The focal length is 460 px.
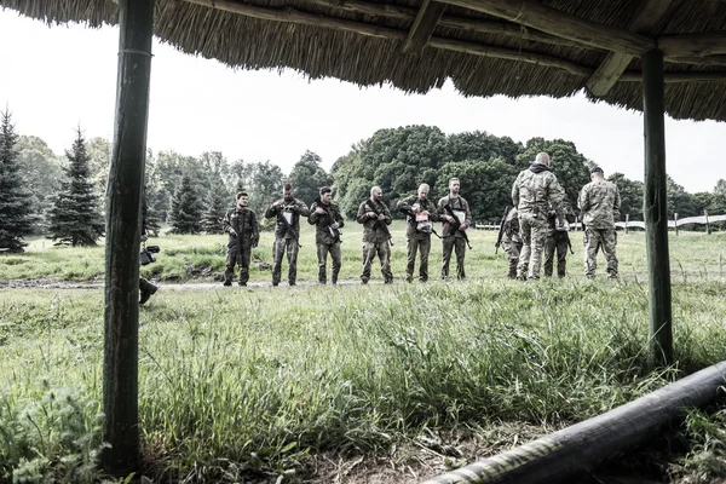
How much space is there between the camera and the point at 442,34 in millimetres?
3605

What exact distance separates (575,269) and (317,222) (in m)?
9.41

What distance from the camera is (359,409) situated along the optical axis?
102 inches

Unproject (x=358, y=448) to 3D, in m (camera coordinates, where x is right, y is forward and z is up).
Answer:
(-0.02, 2.34, -1.04)

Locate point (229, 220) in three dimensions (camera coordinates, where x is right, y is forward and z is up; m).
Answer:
(-3.57, 12.35, 0.57)

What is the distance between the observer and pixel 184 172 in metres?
40.9

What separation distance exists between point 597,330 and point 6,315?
889 cm

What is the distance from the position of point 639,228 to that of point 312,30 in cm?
4054

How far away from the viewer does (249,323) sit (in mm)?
4523

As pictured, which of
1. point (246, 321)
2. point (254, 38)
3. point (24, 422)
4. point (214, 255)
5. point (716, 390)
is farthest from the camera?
point (214, 255)

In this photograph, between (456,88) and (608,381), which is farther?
(456,88)

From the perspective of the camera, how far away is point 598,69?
3.95 meters

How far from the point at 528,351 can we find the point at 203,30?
10.6 feet

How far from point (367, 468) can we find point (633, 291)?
13.6 feet

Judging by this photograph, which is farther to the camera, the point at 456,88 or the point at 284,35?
the point at 456,88

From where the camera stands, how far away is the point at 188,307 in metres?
7.54

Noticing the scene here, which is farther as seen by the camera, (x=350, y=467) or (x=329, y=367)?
(x=329, y=367)

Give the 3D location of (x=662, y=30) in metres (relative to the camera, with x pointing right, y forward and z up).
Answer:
(2.34, 3.61, 1.65)

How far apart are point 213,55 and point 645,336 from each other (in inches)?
152

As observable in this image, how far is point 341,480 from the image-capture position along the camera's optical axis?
213cm

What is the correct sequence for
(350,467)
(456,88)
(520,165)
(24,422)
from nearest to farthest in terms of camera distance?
(24,422) → (350,467) → (456,88) → (520,165)

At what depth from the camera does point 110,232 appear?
1866mm

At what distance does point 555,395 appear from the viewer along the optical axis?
276 centimetres
